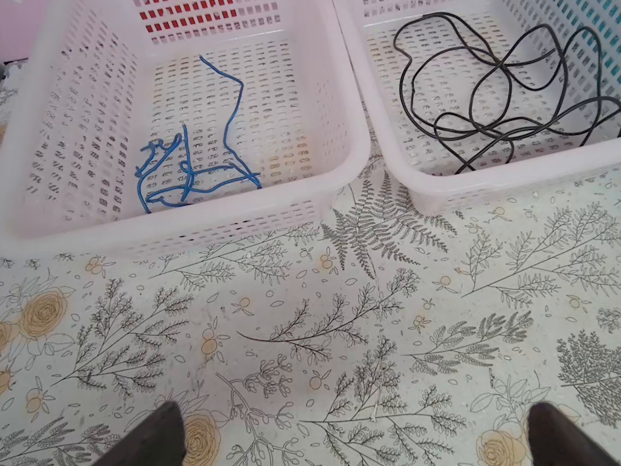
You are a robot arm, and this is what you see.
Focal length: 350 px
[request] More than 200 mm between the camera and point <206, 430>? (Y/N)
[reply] Y.
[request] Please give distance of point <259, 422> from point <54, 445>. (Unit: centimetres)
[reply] About 15.5 cm.
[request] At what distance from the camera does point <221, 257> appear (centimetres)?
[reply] About 34.8 cm.
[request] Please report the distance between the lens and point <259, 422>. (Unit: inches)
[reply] About 11.1 in.
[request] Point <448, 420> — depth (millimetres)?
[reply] About 256 mm.
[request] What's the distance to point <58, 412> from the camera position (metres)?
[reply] About 0.316 m.
